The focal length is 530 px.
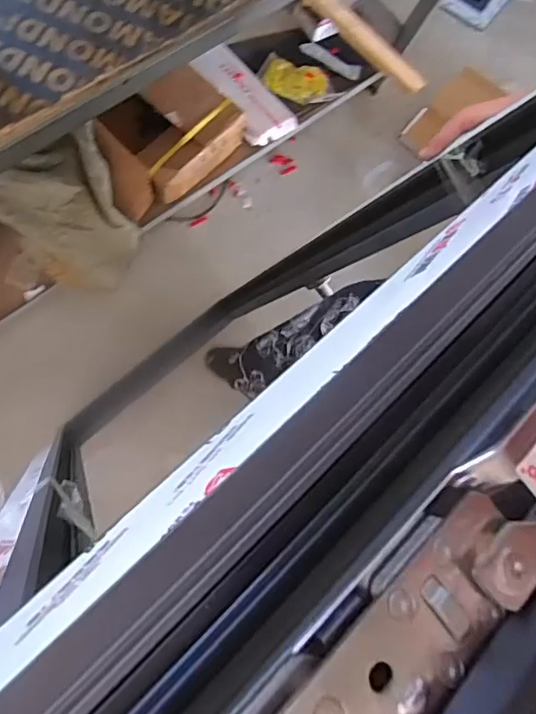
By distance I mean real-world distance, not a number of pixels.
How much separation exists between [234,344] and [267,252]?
0.385m

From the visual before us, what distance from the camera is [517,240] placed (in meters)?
0.159

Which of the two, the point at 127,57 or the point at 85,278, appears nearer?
the point at 127,57

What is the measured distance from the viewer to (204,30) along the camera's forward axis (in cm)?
66.2

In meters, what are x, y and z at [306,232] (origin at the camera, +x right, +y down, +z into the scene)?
(0.112, -0.383, 1.583)

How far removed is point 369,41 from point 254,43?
0.890 meters

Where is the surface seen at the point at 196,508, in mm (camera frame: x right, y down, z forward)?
(-16, 30, 122)

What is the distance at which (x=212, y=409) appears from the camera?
5.132ft

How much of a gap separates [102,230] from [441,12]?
4.725ft

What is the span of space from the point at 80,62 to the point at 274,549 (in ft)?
2.214

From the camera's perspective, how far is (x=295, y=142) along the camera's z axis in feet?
5.106

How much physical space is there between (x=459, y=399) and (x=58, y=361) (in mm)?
1510

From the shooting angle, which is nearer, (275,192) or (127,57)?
(127,57)

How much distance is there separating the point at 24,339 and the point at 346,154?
1106 mm

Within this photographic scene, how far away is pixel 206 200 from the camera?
147.5cm

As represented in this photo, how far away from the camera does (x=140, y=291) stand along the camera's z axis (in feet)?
5.122

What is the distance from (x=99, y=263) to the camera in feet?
4.035

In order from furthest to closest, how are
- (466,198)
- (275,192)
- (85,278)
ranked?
(275,192)
(85,278)
(466,198)

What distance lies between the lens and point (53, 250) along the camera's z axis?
118.5 centimetres

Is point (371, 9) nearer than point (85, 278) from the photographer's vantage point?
No

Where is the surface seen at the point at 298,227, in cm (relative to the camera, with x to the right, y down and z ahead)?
(8.6, -39.5, 157.0)

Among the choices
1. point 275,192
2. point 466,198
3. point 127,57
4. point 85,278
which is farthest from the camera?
point 275,192

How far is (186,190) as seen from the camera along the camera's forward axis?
50.16 inches
